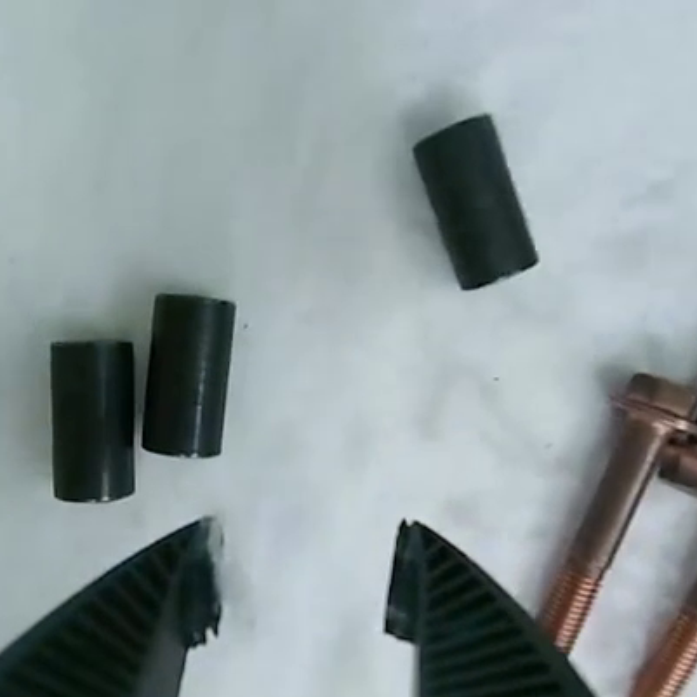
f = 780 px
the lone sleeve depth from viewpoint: 0.17 m
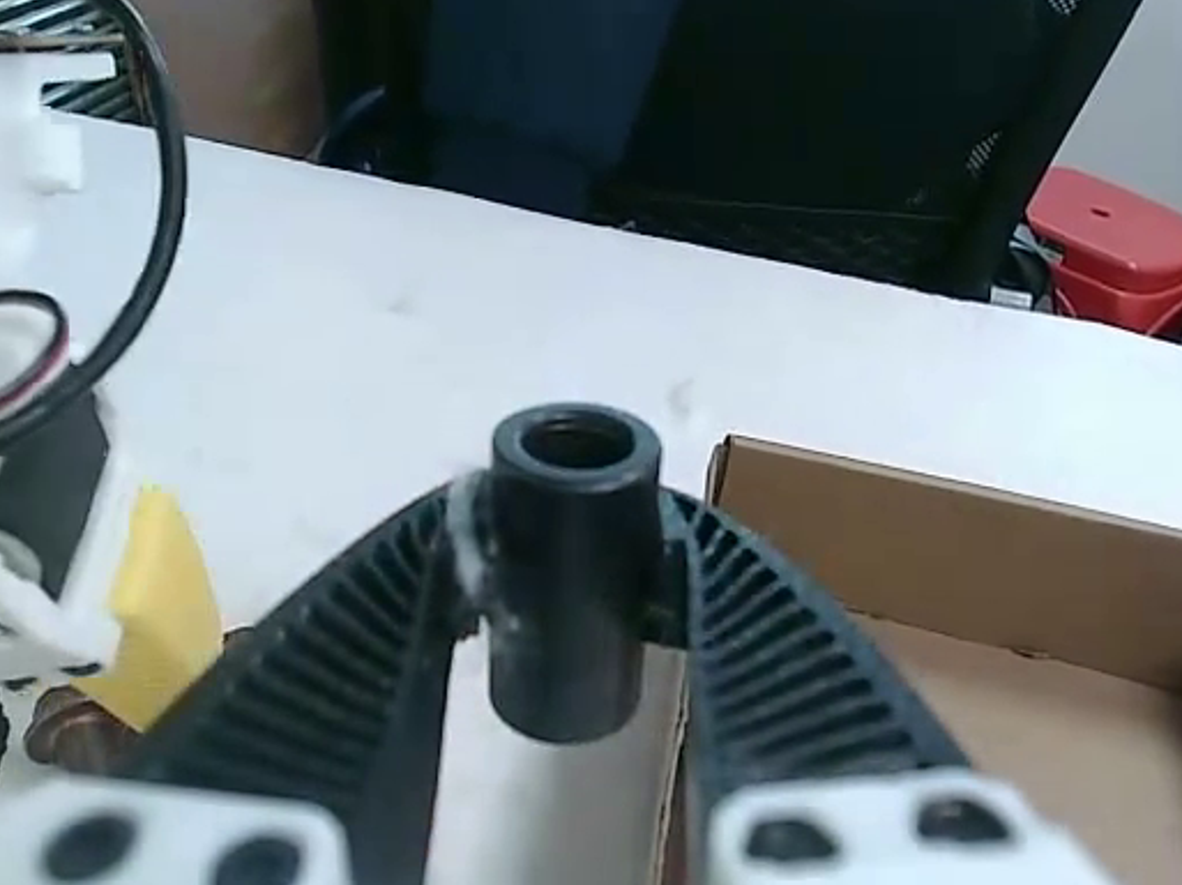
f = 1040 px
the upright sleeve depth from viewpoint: 0.11 m
